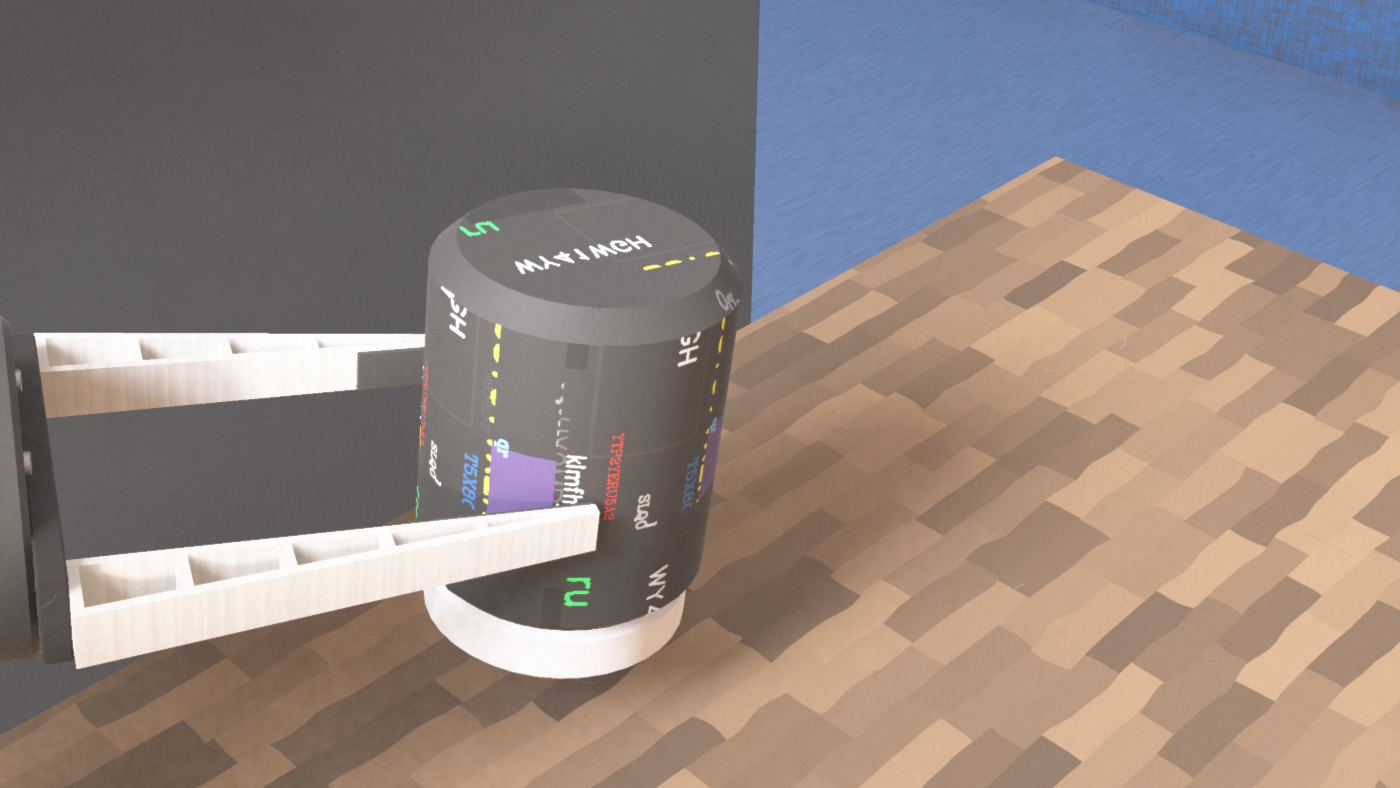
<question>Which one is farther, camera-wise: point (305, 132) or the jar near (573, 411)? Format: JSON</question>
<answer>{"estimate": "point (305, 132)"}</answer>
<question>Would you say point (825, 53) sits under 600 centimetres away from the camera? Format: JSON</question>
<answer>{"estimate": true}</answer>
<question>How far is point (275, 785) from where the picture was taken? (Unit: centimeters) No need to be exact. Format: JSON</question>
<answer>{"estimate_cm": 45}</answer>
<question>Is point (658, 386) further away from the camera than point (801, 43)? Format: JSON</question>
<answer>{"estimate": false}</answer>
